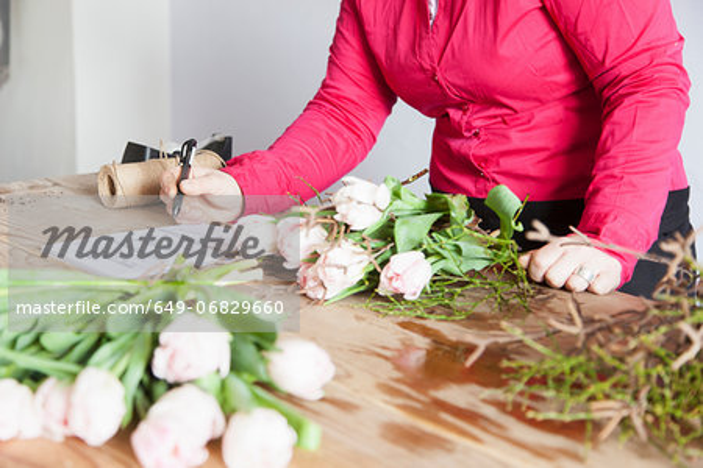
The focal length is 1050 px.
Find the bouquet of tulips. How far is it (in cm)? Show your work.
Position in the image: (394, 242)
Endpoints: (278, 245), (519, 226)
Apparent size = sqrt((519 - 278)^2 + (245 - 226)^2) = 242 px
Real size: about 21.9 cm
Distance from the camera = focal length * real size / apparent size = 1050 * 21.9 / 242 = 95.0 cm
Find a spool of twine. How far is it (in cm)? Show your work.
Position in the image: (142, 178)
Endpoints: (99, 192), (219, 156)
Apparent size = sqrt((219 - 99)^2 + (192 - 156)^2) = 125 px
Real size: about 15.4 cm
Distance from the camera = focal length * real size / apparent size = 1050 * 15.4 / 125 = 129.4 cm
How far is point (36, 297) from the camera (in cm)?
81.6
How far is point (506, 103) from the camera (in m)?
1.175
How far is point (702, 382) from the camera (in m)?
0.748
